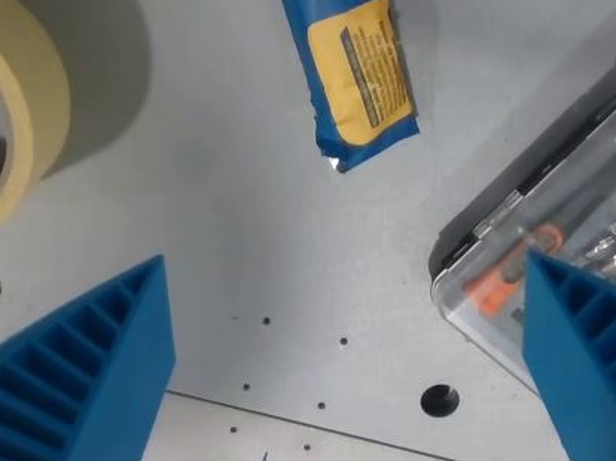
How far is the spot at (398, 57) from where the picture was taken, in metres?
0.334 m
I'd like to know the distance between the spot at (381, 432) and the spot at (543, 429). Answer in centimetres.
7.7 cm
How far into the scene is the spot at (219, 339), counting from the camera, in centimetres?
40.5 cm
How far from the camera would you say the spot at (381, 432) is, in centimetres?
42.2 cm
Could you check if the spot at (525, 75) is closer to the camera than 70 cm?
yes
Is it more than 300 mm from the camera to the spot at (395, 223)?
yes
